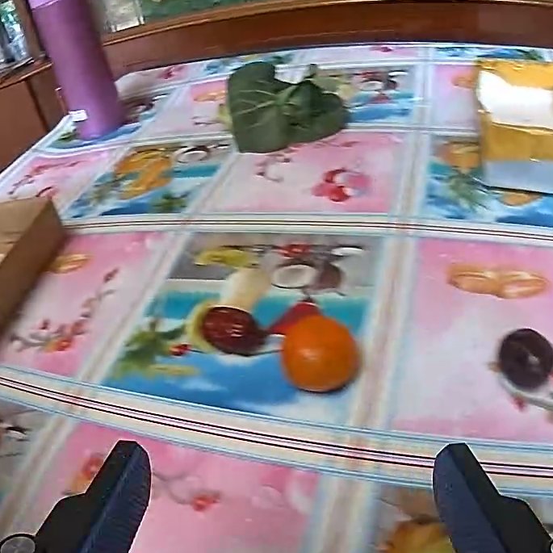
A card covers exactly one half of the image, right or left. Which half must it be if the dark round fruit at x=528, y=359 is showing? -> Left.
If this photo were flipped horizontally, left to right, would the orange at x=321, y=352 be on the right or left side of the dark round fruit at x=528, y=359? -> Right.
